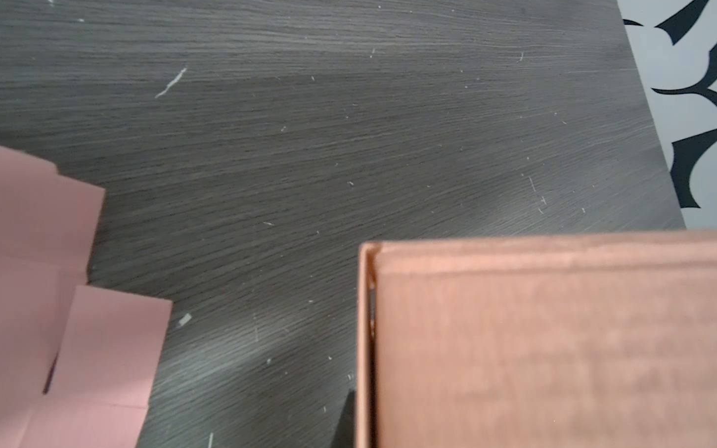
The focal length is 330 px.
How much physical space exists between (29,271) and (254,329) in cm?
9.5

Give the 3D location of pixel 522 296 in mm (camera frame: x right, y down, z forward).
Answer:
(27, 11, 53)

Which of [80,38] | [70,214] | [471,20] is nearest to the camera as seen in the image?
[70,214]

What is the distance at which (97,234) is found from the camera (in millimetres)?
158

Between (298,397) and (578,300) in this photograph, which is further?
(298,397)

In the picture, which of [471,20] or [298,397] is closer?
[298,397]

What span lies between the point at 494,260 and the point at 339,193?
6.70 inches

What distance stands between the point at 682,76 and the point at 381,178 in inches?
24.60

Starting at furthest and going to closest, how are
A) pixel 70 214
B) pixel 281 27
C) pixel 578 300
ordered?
pixel 281 27 > pixel 70 214 > pixel 578 300

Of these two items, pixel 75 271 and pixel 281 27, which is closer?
pixel 75 271

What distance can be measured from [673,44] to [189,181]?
74.7 cm

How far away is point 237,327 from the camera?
0.588 feet

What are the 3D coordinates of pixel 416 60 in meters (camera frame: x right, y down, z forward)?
(0.049, -0.127, 0.274)

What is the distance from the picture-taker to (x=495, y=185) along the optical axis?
29.8cm

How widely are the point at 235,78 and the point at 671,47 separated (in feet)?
2.314

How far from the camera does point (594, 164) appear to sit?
39.4cm

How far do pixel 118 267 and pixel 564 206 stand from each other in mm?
386

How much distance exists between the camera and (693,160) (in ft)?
1.748

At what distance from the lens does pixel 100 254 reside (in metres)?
0.158

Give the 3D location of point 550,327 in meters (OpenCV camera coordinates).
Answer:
(0.030, 0.015, 0.050)

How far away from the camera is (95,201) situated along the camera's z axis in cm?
14.2

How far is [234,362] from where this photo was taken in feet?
0.577

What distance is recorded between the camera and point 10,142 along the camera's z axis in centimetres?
14.9
